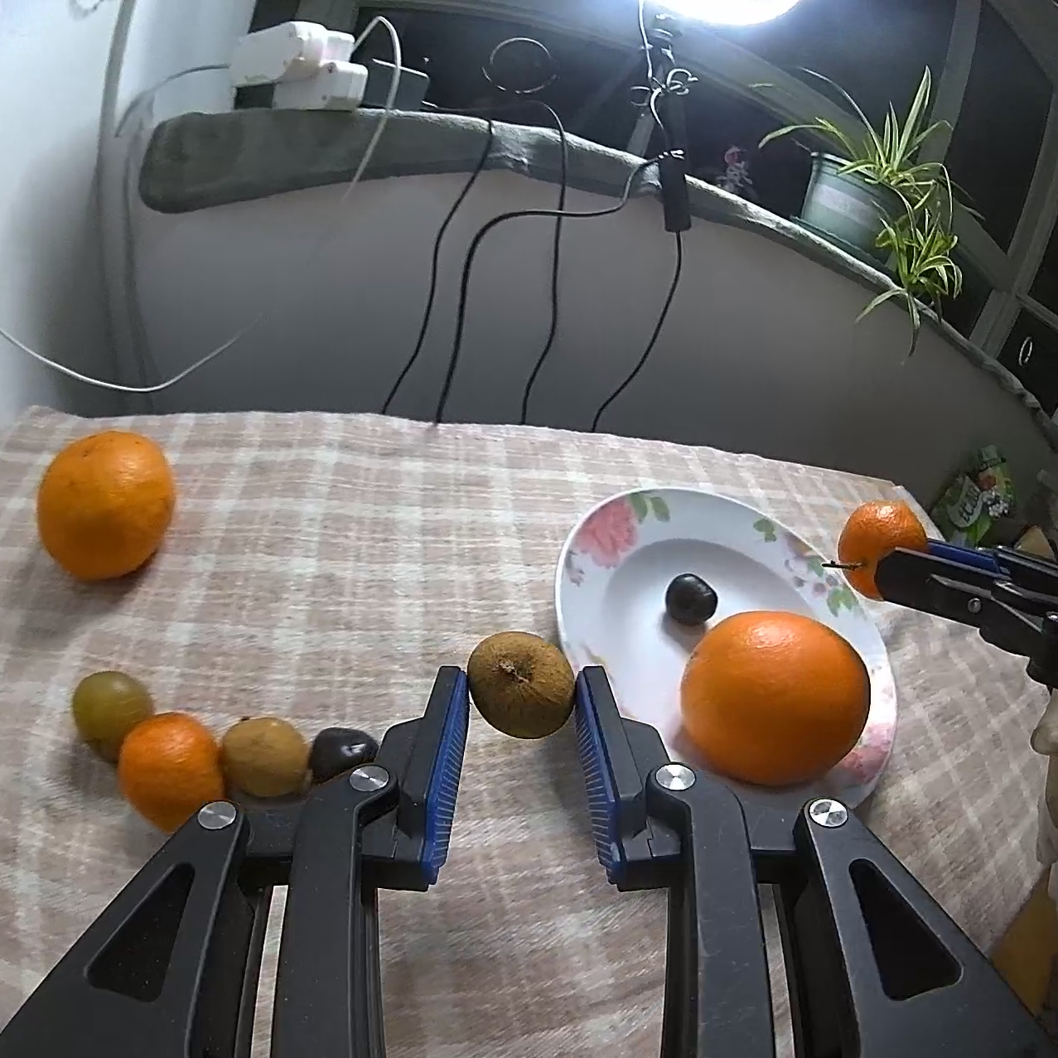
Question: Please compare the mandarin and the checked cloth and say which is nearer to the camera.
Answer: The mandarin.

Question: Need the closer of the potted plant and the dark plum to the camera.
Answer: The dark plum.

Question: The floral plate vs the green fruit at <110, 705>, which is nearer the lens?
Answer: The green fruit.

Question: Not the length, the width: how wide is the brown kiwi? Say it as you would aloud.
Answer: Twenty-four millimetres.

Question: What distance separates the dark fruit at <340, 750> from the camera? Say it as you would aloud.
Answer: One hundred forty-three millimetres.

